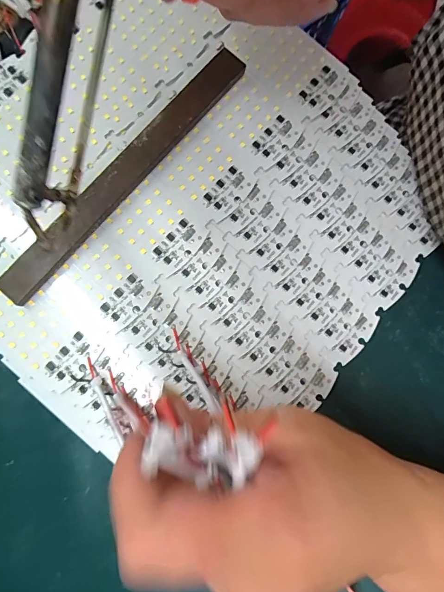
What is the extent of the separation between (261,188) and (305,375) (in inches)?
5.23

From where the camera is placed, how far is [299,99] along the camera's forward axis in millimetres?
261

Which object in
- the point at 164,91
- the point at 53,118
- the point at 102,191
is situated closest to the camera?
the point at 53,118

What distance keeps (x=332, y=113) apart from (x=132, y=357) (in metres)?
0.22

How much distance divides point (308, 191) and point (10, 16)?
0.28 metres

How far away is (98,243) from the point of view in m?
0.23

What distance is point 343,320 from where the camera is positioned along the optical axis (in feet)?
0.86

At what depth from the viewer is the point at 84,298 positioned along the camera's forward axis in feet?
0.75

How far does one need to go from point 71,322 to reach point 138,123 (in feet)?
0.47

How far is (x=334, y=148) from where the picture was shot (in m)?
0.27

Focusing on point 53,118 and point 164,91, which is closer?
point 53,118

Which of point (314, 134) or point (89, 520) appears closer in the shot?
point (89, 520)

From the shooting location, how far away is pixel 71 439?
243mm

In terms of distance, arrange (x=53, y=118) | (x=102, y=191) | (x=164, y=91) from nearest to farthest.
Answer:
(x=53, y=118) < (x=102, y=191) < (x=164, y=91)

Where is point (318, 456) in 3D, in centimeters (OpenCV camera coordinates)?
(3.4, 5.8, 13.2)

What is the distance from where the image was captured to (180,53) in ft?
0.83

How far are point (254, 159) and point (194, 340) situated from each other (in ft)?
0.42

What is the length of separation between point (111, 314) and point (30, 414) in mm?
95

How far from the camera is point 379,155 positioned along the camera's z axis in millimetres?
273

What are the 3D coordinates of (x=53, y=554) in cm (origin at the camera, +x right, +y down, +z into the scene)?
(-11.1, 17.0, 23.0)

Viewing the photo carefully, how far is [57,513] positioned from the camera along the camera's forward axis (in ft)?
0.77

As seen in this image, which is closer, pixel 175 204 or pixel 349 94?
pixel 175 204

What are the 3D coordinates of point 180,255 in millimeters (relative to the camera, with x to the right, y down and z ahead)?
(-28, -26, 240)
